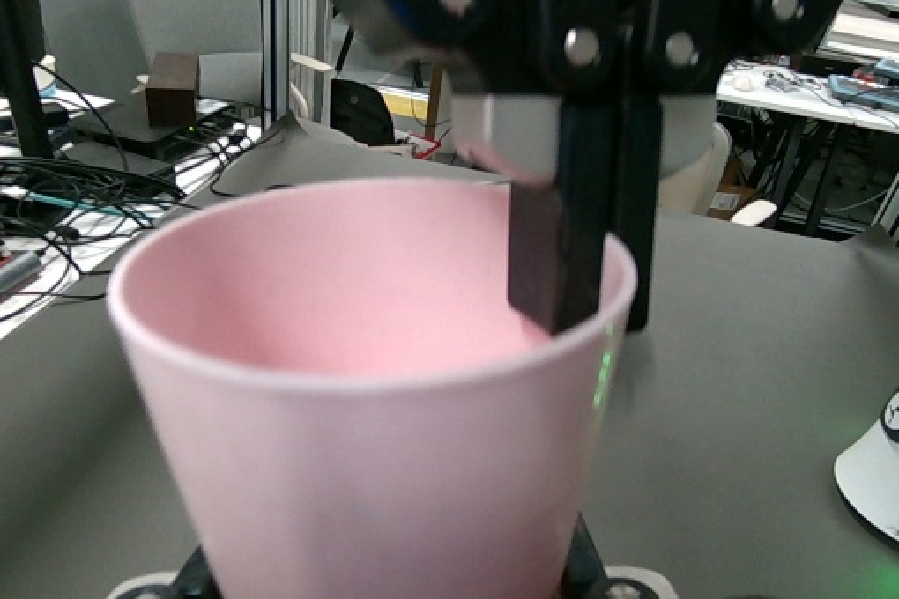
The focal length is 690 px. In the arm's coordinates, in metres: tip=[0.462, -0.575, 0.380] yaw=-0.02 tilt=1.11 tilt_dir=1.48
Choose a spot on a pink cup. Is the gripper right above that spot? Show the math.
Pink cup: pixel (376, 434)
Spot straight below the gripper: (403, 557)
Gap right in the picture: about -0.008 m
Gap up in the picture: about -0.047 m (measured parallel to the ground, though from here the point appears above the landing spot)
Picture right, in the arm's axes = (cos(yaw), sin(yaw)) = (cos(-0.02), sin(-0.02)) = (1.000, -0.020)
Picture up, in the arm's axes = (-sin(yaw), cos(yaw)) = (0.020, 1.000)
Move = gap right * picture right + gap up * picture up = -0.008 * (1.000, -0.020) + (-0.047) * (0.020, 1.000) = (-0.009, -0.047) m
New position = tip + move = (0.462, -0.575) + (-0.009, -0.047) = (0.453, -0.622) m
Length of the move = sqrt((-0.009)^2 + (-0.047)^2) = 0.048 m
Lined up (within 0.02 m)? 0.048 >= 0.02, so no
